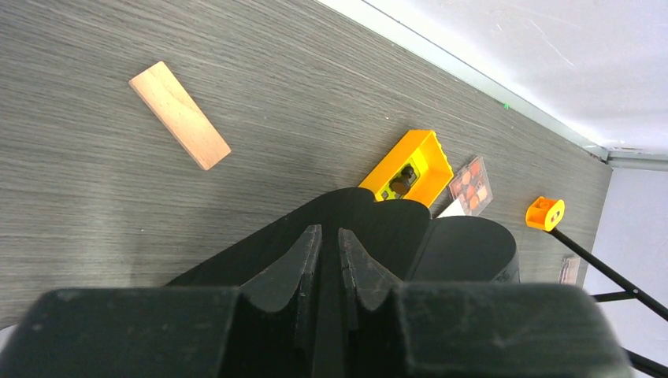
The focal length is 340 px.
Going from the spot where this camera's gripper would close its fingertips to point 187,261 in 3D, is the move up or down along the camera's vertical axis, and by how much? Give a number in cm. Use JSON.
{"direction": "down", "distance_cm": 3.7}

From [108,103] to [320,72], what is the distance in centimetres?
16.4

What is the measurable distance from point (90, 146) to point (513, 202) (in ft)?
1.751

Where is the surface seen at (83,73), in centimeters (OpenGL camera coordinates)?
(-15.5, 7.3, -20.8)

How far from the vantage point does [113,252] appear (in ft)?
0.766

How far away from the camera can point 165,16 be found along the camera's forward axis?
22.7 cm

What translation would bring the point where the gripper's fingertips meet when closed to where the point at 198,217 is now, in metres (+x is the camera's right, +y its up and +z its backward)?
(-0.102, -0.003, -0.113)

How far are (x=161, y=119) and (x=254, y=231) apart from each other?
0.374 ft

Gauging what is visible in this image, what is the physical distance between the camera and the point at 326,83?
305mm

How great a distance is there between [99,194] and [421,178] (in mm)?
298

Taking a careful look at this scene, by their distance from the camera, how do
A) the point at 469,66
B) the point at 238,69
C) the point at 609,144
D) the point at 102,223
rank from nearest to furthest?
the point at 102,223, the point at 238,69, the point at 469,66, the point at 609,144

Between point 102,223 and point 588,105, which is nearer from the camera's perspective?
point 102,223

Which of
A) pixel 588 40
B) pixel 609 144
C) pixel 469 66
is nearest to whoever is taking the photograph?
pixel 588 40

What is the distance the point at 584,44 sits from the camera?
0.332 meters

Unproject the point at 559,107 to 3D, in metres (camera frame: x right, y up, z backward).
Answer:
(0.351, 0.130, -0.524)

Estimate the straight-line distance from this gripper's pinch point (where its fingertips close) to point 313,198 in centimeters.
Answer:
17.0

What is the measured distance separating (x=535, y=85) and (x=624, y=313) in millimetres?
578

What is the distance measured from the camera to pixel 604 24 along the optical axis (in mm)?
295

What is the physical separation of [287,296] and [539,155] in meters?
0.592

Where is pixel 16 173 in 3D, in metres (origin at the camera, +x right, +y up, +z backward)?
(-0.187, 0.010, -0.199)

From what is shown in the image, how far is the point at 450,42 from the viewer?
38.4 centimetres

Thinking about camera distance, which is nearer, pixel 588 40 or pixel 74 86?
pixel 74 86

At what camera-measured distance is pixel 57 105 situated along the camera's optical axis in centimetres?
20.4

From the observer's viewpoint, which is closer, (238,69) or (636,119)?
(238,69)

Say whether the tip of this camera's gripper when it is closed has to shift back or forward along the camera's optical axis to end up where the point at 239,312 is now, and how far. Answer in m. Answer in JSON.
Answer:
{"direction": "back", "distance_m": 0.113}

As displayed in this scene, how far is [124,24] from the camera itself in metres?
0.215

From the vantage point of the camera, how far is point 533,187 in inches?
21.75
